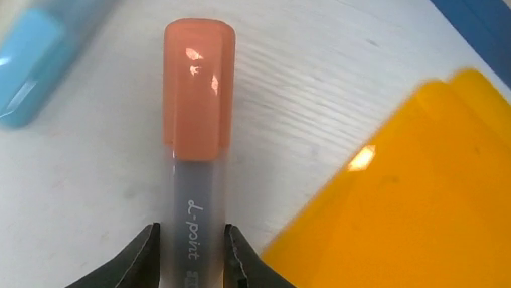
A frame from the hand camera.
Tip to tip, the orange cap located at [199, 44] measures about 0.04 meters.
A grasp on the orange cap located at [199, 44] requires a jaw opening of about 0.02 meters.
